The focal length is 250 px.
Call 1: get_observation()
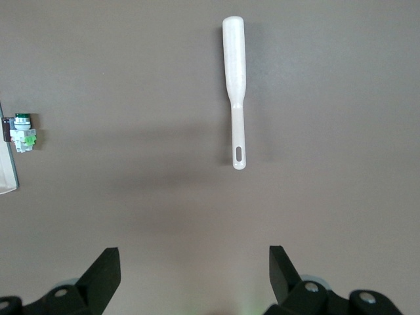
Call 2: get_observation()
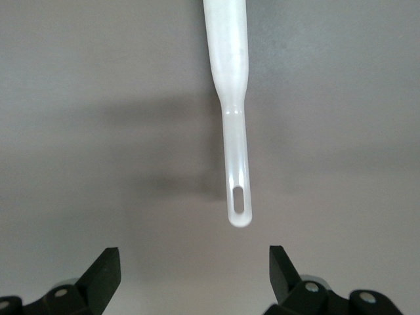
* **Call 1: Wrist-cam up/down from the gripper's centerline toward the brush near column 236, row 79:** up
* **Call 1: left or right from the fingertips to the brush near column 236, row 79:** right
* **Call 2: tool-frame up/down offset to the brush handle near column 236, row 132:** 2.9 inches up
